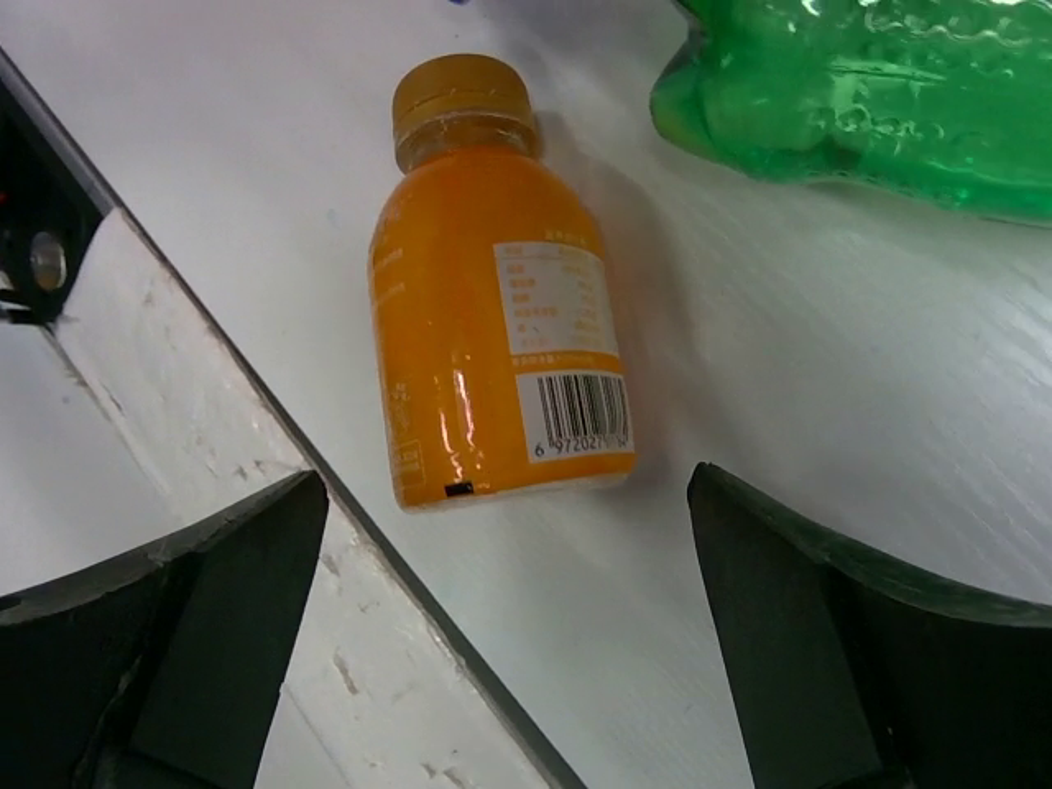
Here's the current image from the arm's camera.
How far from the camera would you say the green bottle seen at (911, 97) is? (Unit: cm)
11.6 cm
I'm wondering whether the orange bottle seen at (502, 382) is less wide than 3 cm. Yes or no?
no
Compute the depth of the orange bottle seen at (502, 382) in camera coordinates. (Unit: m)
0.141 m
